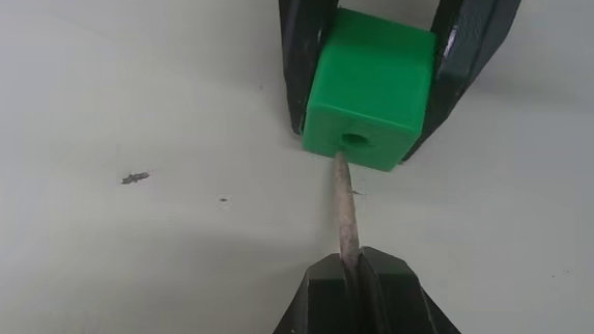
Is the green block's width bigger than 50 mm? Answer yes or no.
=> no
